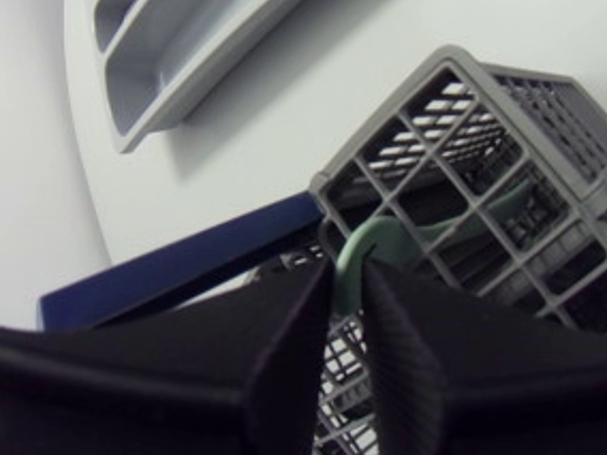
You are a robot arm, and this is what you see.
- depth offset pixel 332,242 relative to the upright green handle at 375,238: 1.0 inches
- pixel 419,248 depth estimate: 4.9 inches
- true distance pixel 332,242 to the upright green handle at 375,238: 1.0 inches
